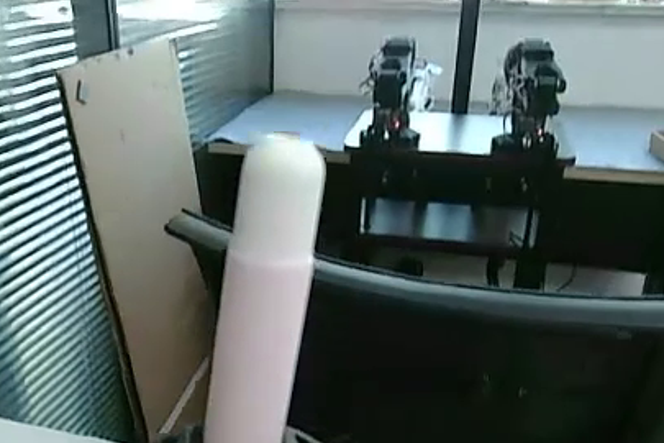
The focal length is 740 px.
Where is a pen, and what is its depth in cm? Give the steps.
Location: (258, 297)
Edges: (203, 425), (283, 434)
Size in pixels = √((283 − 203)² + (434 − 425)²) = 81 px
True size ≈ 1.4 cm
Distance = focal length × true size / size in pixels = 740 × 1.4 / 81 = 12.8 cm
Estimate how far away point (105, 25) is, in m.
1.386
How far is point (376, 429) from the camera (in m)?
0.814
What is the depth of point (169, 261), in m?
1.570
